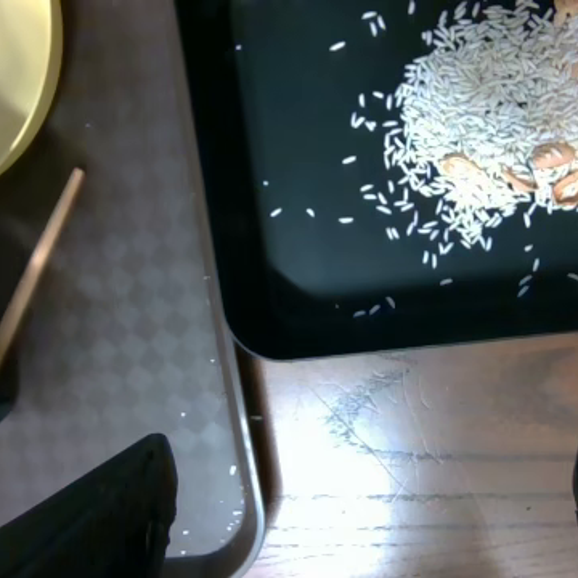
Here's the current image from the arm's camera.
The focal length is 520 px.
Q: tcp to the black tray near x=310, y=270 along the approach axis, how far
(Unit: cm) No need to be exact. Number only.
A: 17
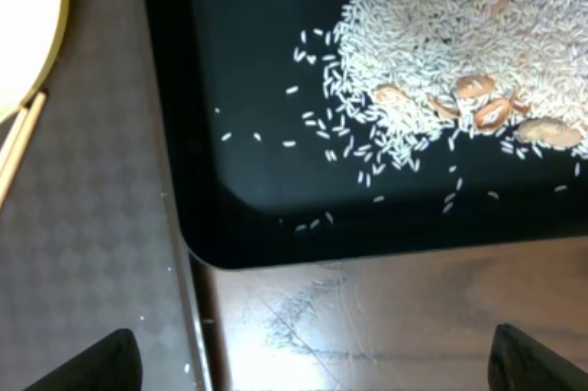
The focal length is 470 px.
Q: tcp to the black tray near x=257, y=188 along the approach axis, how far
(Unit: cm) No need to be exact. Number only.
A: 17
